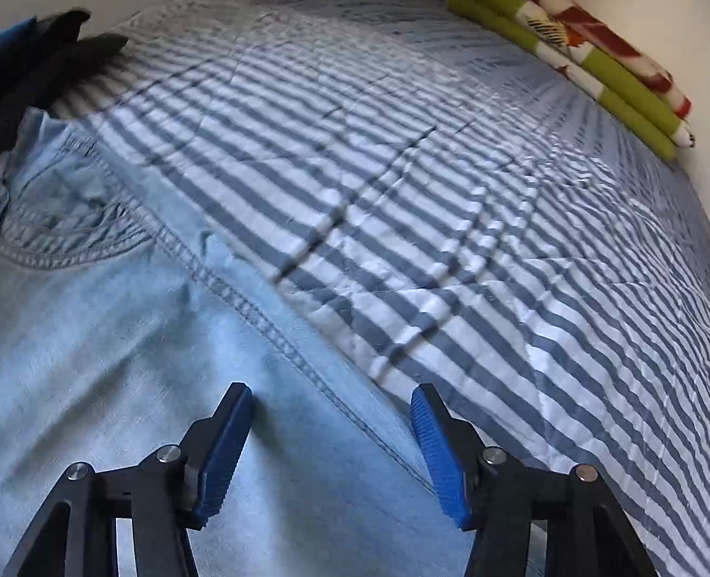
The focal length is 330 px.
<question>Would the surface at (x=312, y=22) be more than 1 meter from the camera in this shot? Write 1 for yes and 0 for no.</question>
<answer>0</answer>
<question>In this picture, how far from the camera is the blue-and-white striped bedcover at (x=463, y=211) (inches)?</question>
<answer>8.4 inches</answer>
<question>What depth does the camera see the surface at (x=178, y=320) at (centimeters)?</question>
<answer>13.1 centimeters</answer>
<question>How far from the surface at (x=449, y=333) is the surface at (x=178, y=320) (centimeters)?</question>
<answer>13.2 centimeters</answer>
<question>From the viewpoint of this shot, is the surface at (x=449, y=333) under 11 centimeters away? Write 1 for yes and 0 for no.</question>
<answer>0</answer>
